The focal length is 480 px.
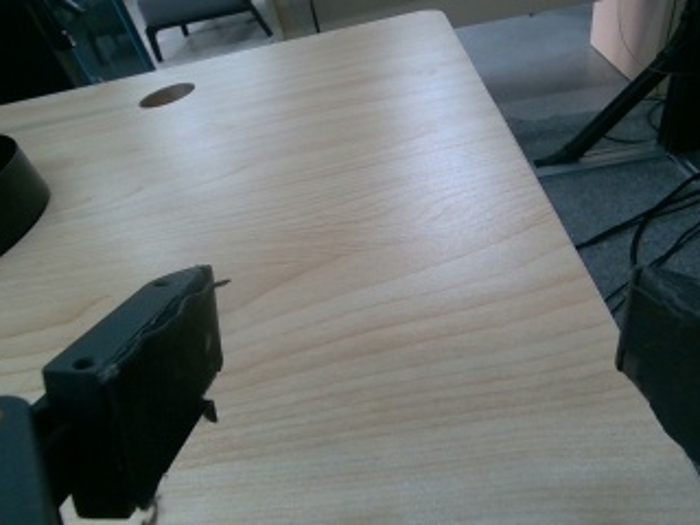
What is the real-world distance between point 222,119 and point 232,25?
3.476 meters

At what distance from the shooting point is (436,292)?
0.172 m

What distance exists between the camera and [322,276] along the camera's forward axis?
19.4cm

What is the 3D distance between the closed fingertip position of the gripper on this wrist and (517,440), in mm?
52

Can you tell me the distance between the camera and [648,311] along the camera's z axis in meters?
0.077

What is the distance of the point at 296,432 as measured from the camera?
0.143 m

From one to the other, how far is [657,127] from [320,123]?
1.594m

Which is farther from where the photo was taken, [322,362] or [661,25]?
[661,25]

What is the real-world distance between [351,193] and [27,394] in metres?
0.155

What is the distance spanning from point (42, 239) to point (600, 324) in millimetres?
280

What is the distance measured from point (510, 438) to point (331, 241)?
114 mm

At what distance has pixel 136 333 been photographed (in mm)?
71

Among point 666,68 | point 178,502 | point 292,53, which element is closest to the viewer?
point 178,502

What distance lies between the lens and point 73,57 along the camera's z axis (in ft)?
4.891

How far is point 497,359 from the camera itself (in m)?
0.145

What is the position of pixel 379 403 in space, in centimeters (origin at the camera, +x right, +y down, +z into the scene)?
(0.9, 4.3, 14.3)

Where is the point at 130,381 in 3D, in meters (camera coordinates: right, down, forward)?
(-0.030, 0.016, 0.066)

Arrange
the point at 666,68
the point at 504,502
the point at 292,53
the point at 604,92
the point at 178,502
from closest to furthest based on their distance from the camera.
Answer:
1. the point at 504,502
2. the point at 178,502
3. the point at 292,53
4. the point at 666,68
5. the point at 604,92

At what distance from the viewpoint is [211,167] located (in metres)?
0.293

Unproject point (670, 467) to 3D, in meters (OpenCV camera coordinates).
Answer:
(0.078, 0.050, 0.110)

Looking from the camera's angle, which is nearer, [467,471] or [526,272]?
[467,471]

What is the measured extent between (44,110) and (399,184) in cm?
40.7

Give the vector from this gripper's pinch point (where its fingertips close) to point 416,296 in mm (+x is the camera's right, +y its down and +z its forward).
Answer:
(9, 6, 61)

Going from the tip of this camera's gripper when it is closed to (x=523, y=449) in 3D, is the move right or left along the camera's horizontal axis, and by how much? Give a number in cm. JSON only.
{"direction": "right", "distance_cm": 3.0}

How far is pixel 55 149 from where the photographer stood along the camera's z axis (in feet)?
1.237

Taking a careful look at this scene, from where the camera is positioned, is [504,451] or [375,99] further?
[375,99]

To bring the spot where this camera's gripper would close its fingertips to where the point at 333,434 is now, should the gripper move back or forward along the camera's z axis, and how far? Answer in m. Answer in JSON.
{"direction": "forward", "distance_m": 0.028}
